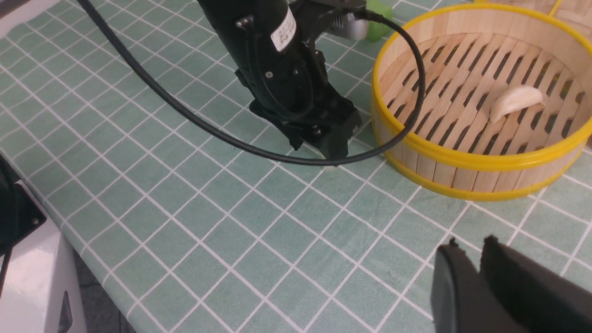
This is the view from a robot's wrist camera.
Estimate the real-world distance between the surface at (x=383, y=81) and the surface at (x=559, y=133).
roughly 0.187m
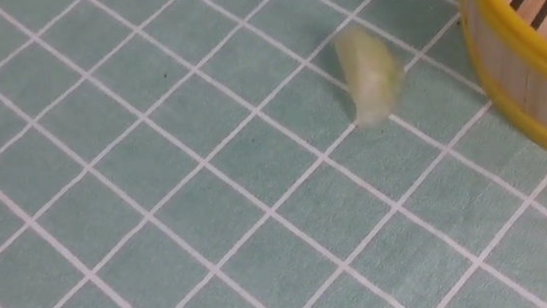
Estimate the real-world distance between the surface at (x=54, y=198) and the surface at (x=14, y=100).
roughly 0.076m
